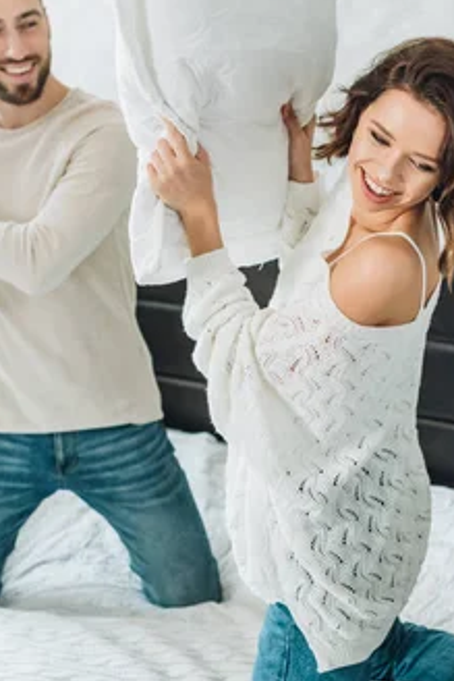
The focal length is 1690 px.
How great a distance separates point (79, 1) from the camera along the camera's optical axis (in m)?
3.73

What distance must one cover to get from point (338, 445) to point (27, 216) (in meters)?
0.92

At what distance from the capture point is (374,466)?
2.09 m

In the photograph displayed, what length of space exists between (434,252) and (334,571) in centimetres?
42

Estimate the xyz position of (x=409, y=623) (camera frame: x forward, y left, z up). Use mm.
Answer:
(2514, -272, -423)

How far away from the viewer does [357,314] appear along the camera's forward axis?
6.62 ft

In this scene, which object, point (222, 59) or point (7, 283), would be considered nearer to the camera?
point (222, 59)

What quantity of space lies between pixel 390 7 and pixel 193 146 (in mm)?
1331

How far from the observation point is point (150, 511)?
9.30ft

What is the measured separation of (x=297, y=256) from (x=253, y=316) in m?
0.19

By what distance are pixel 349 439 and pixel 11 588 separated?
3.67 feet

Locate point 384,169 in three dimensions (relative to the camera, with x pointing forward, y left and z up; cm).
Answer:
(204, -19, 21)

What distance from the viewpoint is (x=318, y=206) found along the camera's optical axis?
235cm

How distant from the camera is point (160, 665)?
2.60 m

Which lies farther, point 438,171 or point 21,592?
point 21,592

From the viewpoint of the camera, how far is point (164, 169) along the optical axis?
2119mm

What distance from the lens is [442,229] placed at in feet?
7.06

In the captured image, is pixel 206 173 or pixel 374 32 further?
pixel 374 32

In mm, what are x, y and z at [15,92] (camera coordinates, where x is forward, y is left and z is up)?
(2764, 342, 401)

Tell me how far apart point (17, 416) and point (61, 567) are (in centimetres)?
40

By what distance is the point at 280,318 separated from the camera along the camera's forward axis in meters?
2.06

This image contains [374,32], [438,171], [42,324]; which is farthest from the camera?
[374,32]

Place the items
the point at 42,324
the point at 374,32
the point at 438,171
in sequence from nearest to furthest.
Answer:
the point at 438,171
the point at 42,324
the point at 374,32
